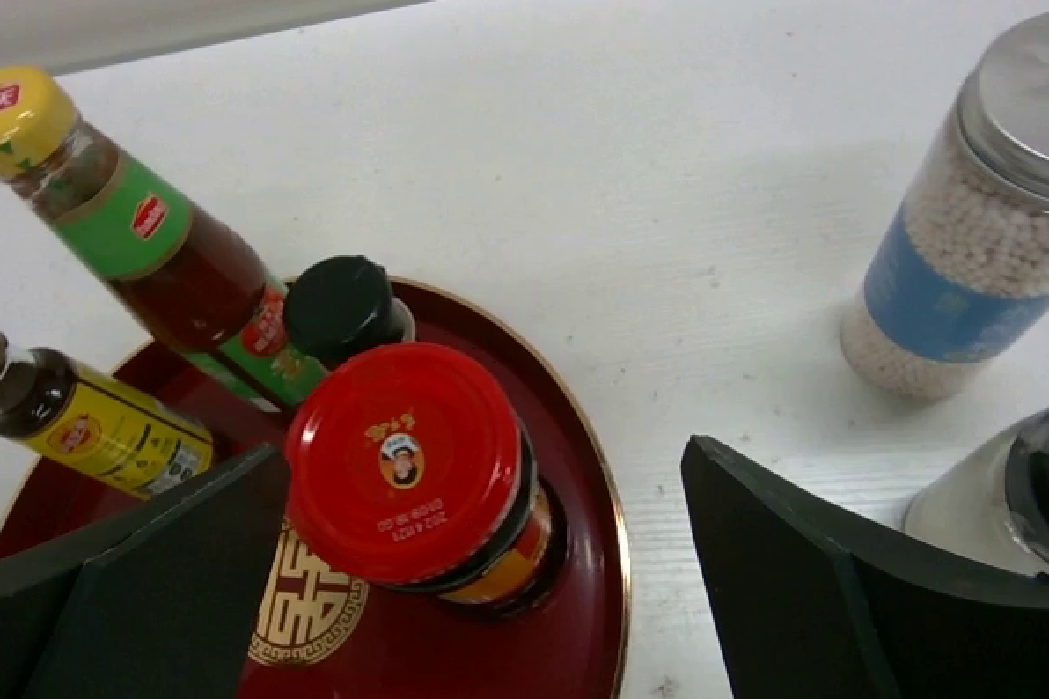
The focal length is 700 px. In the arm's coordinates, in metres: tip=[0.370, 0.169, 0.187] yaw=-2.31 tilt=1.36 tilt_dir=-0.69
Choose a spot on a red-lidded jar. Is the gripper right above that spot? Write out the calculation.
Red-lidded jar: pixel (419, 497)
Going straight down, the gripper lands at: (512, 497)
Offset right in the picture: about -0.024 m
Offset up in the picture: about 0.001 m
Picture right, in the arm's axes = (cos(yaw), sin(yaw)) = (cos(-2.31), sin(-2.31)) = (-0.674, -0.739)
Picture up, in the arm's axes = (-sin(yaw), cos(yaw)) = (0.739, -0.674)
Move = offset right * picture right + offset up * picture up = -0.024 * (-0.674, -0.739) + 0.001 * (0.739, -0.674) = (0.017, 0.017) m
Target = tip + move = (0.370, 0.169) + (0.017, 0.017) = (0.387, 0.186) m
Distance to move = sqrt(0.017^2 + 0.017^2) = 0.024 m
Lined up (within 0.02 m)? 0.024 >= 0.02, so no
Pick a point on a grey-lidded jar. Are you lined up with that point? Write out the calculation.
Grey-lidded jar: pixel (967, 272)
Going straight down, the gripper lands at: (512, 497)
Offset right in the picture: about 0.139 m
Offset up in the picture: about 0.074 m
Picture right, in the arm's axes = (cos(yaw), sin(yaw)) = (cos(-2.31), sin(-2.31)) = (-0.674, -0.739)
Picture up, in the arm's axes = (-sin(yaw), cos(yaw)) = (0.739, -0.674)
Move = offset right * picture right + offset up * picture up = 0.139 * (-0.674, -0.739) + 0.074 * (0.739, -0.674) = (-0.039, -0.153) m
Target = tip + move = (0.370, 0.169) + (-0.039, -0.153) = (0.331, 0.016) m
Distance to move = sqrt((-0.039)^2 + (-0.153)^2) = 0.158 m
Lined up (within 0.02 m)? 0.158 >= 0.02, so no
